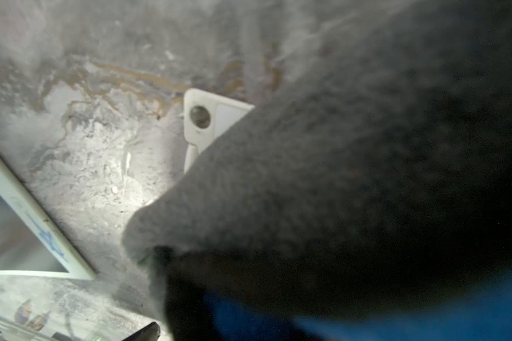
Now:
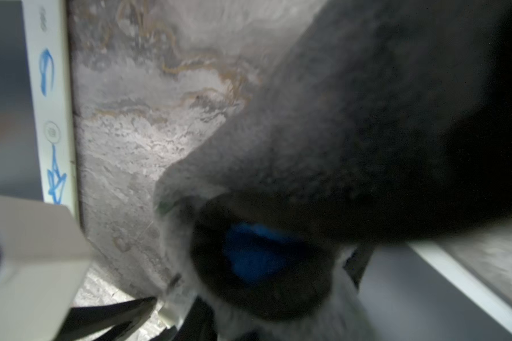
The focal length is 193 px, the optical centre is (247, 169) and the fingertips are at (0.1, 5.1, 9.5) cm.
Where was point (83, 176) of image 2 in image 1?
[62, 227]
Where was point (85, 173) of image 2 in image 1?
[61, 223]
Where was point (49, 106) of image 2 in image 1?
[2, 185]
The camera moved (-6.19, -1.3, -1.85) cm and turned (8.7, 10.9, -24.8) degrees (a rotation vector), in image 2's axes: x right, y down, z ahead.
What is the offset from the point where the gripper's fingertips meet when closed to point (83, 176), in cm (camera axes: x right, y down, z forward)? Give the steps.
Same point in image 1: (62, 227)
Lens distortion: small
Corrected for the turn = (62, 227) rotated by (-8.7, -10.9, 24.8) degrees = (-51, 160)
Disparity in x = -51 - 83 = -134 px
Pixels from centre = -51 - 247 = -298 px
Depth = (focal length * move right - pixels from centre * move ahead) / disparity = (193 * (-6.19) - (-298) * (-1.85)) / (-134) = (-1194.67 - 551.3) / (-134) = -1745.97 / (-134) = 13.0 cm
Right of the camera = (x - centre x) * depth / focal length = (83 - 247) * 13.0 / 193 = -11.0 cm
Down from the camera = (y - centre y) * depth / focal length = (176 - 169) * 13.0 / 193 = 0.5 cm
Offset = (right, down, depth) - fingertips = (-11.0, 0.5, 13.0) - (0.1, 5.1, 9.5) = (-11.1, -4.6, 3.5) cm
Would closing now pinch that exact spot? no
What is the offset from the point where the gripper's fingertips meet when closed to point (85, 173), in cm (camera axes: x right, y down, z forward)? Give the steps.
Same point in image 1: (61, 223)
Lens distortion: small
Corrected for the turn = (61, 223) rotated by (-8.7, -10.9, 24.8) degrees = (-48, 155)
Disparity in x = -48 - 85 = -133 px
Pixels from centre = -48 - 247 = -295 px
Depth = (focal length * move right - pixels from centre * move ahead) / disparity = (193 * (-6.19) - (-295) * (-1.85)) / (-133) = (-1194.67 - 545.75) / (-133) = -1740.42 / (-133) = 13.1 cm
Right of the camera = (x - centre x) * depth / focal length = (85 - 247) * 13.1 / 193 = -11.0 cm
Down from the camera = (y - centre y) * depth / focal length = (173 - 169) * 13.1 / 193 = 0.3 cm
Offset = (right, down, depth) - fingertips = (-11.0, 0.3, 13.1) - (0.1, 5.1, 9.5) = (-11.1, -4.8, 3.6) cm
Would closing now pinch that exact spot? no
